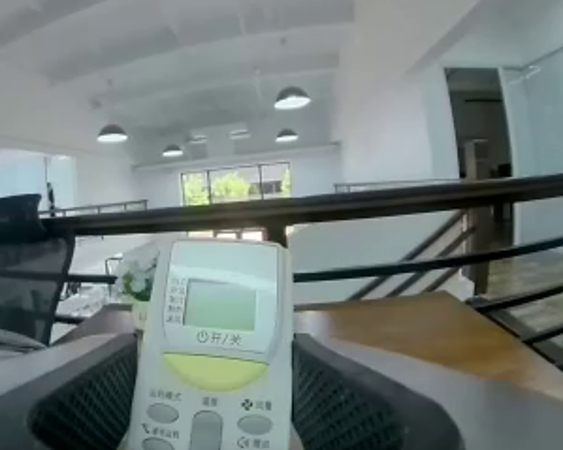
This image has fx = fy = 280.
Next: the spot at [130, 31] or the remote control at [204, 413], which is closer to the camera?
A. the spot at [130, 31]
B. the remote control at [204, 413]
B.

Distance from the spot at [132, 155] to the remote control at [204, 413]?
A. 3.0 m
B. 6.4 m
B.

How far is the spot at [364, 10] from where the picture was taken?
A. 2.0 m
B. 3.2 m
B.

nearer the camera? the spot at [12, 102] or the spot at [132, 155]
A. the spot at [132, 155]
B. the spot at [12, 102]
B.

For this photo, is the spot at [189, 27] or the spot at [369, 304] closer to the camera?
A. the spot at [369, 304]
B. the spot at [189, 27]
A.

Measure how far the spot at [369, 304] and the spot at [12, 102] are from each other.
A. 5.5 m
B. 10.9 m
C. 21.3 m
A.

